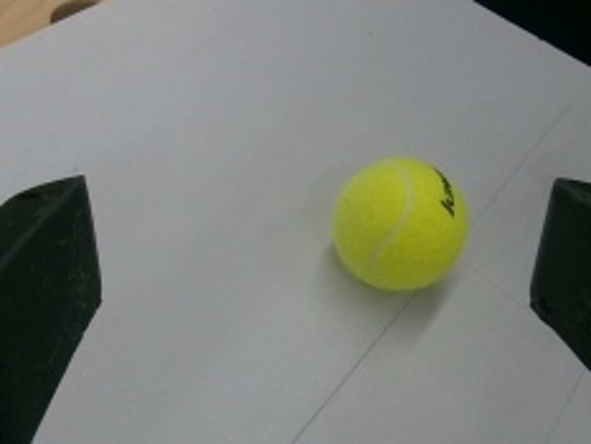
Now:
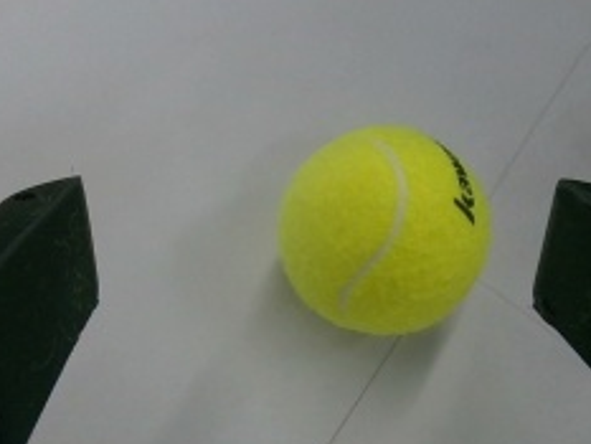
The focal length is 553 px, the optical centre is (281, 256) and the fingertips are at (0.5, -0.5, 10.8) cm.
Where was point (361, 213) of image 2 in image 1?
[383, 206]
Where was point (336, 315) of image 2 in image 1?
[367, 274]
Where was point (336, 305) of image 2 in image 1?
[367, 265]
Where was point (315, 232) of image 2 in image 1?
[356, 218]
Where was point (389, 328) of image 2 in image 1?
[401, 283]
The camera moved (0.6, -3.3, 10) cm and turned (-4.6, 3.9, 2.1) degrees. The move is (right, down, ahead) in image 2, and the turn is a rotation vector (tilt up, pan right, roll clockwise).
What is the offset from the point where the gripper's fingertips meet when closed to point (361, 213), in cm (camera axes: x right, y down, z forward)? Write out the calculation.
Same point in image 1: (383, 206)
Lens distortion: small
With the camera's turn undone = (383, 206) rotated by (4.6, -3.9, -2.1) degrees = (343, 159)
Parallax in y = 159 - 213 = -54 px
Pixels from centre = 159 - 256 = -97 px
Depth = (focal length * move down - pixels from centre * move ahead) / parallax = (553 * (-3.3) - (-97) * 10) / (-54) = (-1824.9 - (-970)) / (-54) = -854.9 / (-54) = 15.8 cm
Right of the camera = (x - centre x) * depth / focal length = (361 - 281) * 15.8 / 553 = 2.3 cm
Down from the camera = (y - centre y) * depth / focal length = (213 - 256) * 15.8 / 553 = -1.2 cm
From the fingertips = (right, down, depth) - fingertips = (2.3, -1.2, 15.8) - (0.5, -0.5, 10.8) = (1.8, -0.7, 5.0) cm
If I closed now, would that point be between the fingertips? no
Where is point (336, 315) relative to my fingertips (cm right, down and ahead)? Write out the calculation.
Same point in image 1: (367, 274)
Lens distortion: small
With the camera's turn undone = (367, 274) rotated by (4.6, -3.9, -2.1) degrees = (329, 227)
Parallax in y = 227 - 315 = -88 px
Pixels from centre = 227 - 256 = -29 px
Depth = (focal length * move down - pixels from centre * move ahead) / parallax = (553 * (-3.3) - (-29) * 10) / (-88) = (-1824.9 - (-290)) / (-88) = -1534.9 / (-88) = 17.4 cm
Right of the camera = (x - centre x) * depth / focal length = (336 - 281) * 17.4 / 553 = 1.7 cm
Down from the camera = (y - centre y) * depth / focal length = (315 - 256) * 17.4 / 553 = 1.9 cm
From the fingertips = (right, down, depth) - fingertips = (1.7, 1.9, 17.4) - (0.5, -0.5, 10.8) = (1.2, 2.4, 6.6) cm
If I closed now, would that point be between the fingertips? no
